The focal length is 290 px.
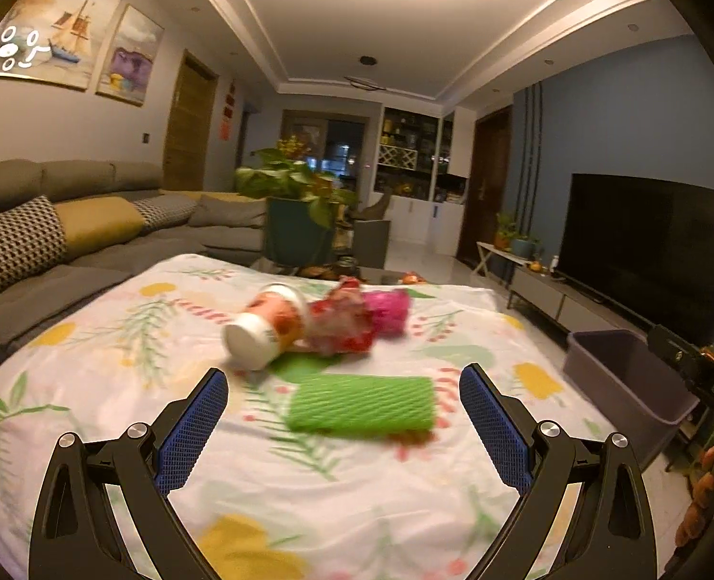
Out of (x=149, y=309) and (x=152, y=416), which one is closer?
(x=152, y=416)

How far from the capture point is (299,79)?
12.263 ft

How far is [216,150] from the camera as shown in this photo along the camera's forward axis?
3145 millimetres

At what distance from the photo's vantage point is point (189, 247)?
1.322 metres

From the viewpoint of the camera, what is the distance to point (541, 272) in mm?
2029

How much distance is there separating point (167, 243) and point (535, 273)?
2517 millimetres

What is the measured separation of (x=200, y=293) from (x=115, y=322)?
143mm

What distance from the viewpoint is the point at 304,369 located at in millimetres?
281

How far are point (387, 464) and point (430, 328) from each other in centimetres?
22.6

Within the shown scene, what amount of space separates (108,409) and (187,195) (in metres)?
2.300

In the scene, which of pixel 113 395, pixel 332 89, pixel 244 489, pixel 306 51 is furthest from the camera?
pixel 332 89

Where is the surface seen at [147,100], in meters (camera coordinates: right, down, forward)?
(-1.687, -1.555, 1.520)

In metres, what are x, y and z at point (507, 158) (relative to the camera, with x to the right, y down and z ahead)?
(1.862, -1.609, 2.981)

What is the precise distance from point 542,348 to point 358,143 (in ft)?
13.943

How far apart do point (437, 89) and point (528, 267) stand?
125.48 inches

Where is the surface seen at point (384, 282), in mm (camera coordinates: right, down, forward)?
(91, -24, 950)

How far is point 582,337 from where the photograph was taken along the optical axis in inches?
13.18

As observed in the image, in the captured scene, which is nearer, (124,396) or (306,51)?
(124,396)

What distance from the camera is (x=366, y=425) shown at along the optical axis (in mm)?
205

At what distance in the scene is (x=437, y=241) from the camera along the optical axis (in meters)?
4.488

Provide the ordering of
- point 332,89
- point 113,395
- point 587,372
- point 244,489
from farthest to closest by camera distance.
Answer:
point 332,89
point 587,372
point 113,395
point 244,489

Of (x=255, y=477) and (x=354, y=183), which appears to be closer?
(x=255, y=477)

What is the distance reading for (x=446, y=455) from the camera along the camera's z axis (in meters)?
0.189
